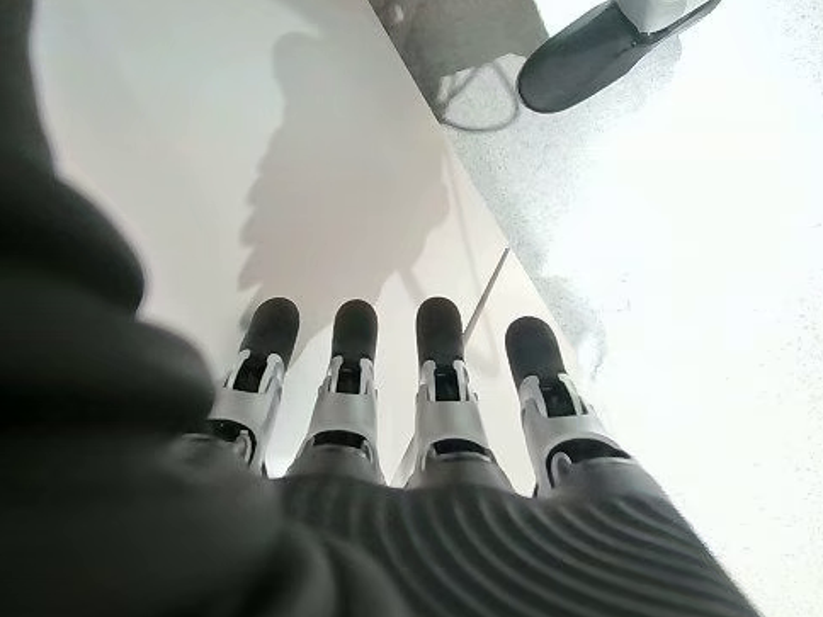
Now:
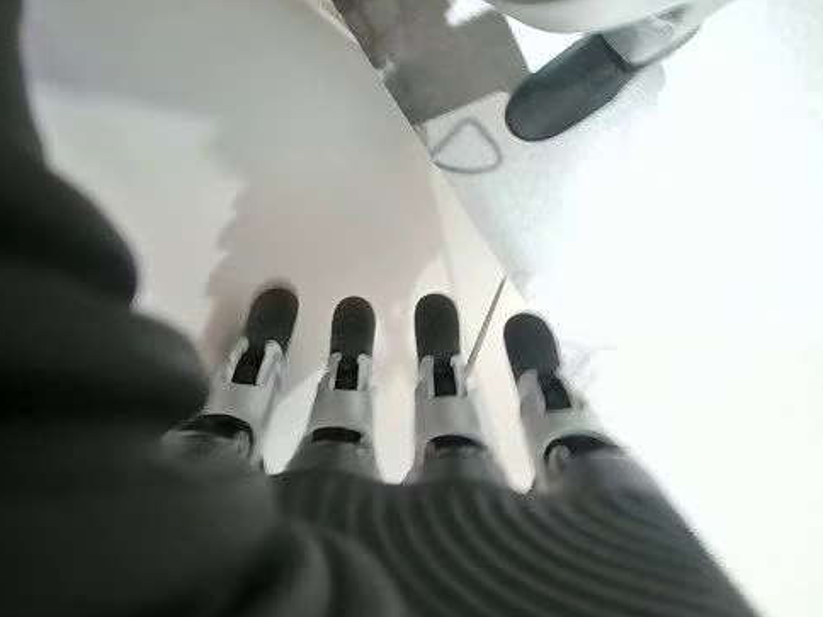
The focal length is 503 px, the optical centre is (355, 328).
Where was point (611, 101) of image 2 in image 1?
[625, 74]
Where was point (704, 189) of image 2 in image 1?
[714, 166]
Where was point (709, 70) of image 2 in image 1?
[727, 44]
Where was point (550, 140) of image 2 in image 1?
[561, 111]
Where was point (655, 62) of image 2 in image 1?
[672, 34]
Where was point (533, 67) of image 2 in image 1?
[548, 36]
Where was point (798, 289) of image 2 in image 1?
[799, 268]
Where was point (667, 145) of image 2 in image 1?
[679, 120]
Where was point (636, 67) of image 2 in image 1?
[652, 39]
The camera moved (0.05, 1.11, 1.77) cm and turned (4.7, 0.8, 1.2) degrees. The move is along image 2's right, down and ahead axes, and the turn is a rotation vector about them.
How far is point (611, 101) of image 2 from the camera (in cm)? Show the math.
Same point in image 1: (625, 74)
Lens distortion: small
With the camera's turn undone = (625, 74) rotated by (-4.7, -0.8, -1.2) degrees = (602, 120)
Shift in y = 120 - 101 = 19 px
Pixels from centre = 120 - 328 = -208 px
Depth = (focal length * move down - pixels from centre * move ahead) / shift = (503 * 1.11 - (-208) * 1.77) / 19 = (558.33 - (-368.16)) / 19 = 926.49 / 19 = 48.8 cm
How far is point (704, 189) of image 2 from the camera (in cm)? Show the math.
Same point in image 1: (714, 166)
Lens distortion: small
With the camera's turn undone = (714, 166) rotated by (-4.7, -0.8, -1.2) degrees = (693, 205)
Shift in y = 205 - 189 = 16 px
Pixels from centre = 205 - 328 = -123 px
Depth = (focal length * move down - pixels from centre * move ahead) / shift = (503 * 1.11 - (-123) * 1.77) / 16 = (558.33 - (-217.71)) / 16 = 776.04 / 16 = 48.5 cm
